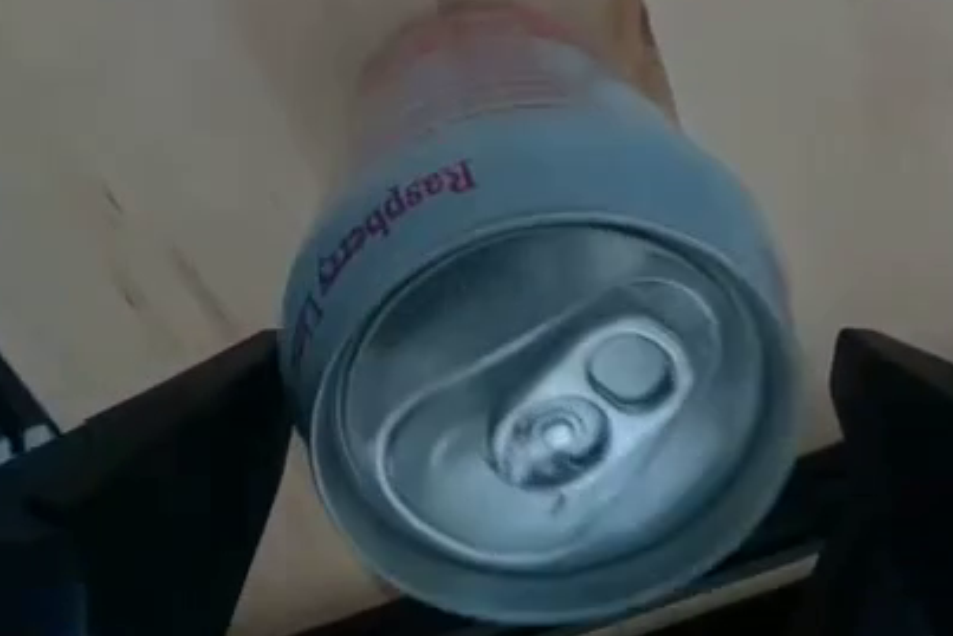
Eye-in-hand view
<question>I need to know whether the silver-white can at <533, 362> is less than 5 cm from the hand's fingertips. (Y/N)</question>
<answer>Y</answer>
